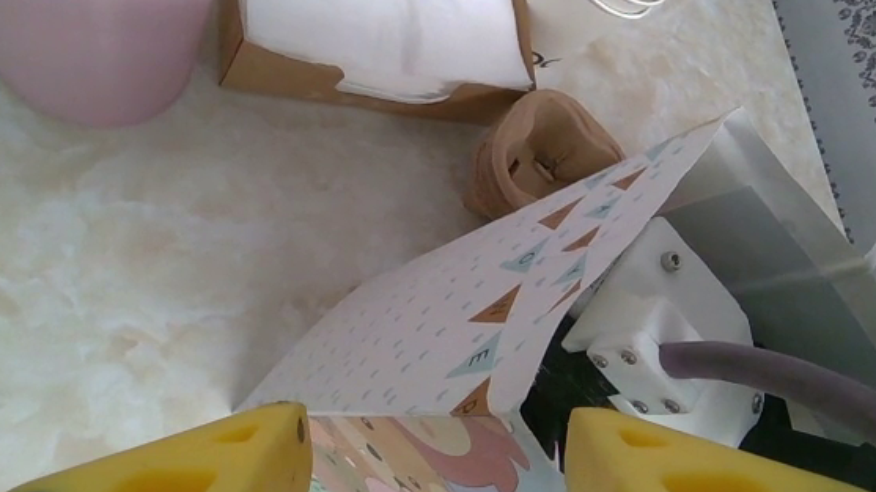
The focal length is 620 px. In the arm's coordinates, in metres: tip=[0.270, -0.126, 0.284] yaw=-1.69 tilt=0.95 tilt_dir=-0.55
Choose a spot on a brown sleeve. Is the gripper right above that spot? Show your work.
Brown sleeve: at (540, 150)
Going straight down, the gripper lands at: (164, 445)
Gap right in the image ≈ 0.216 m
Gap up in the image ≈ 0.203 m
Image right, in the arm's axes = (cos(yaw), sin(yaw)) = (cos(-1.69), sin(-1.69)) = (-0.119, -0.993)
Image up, in the arm's axes = (-sin(yaw), cos(yaw)) = (0.993, -0.119)
Move = gap right · image right + gap up · image up = 0.216 · (-0.119, -0.993) + 0.203 · (0.993, -0.119) = (0.176, -0.239) m
Goal = tip + move = (0.270, -0.126) + (0.176, -0.239) = (0.446, -0.365) m
Length of the move = √(0.176² + (-0.239)²) = 0.297 m
Lined up (within 0.02 m)? 0.297 ≥ 0.02, so no
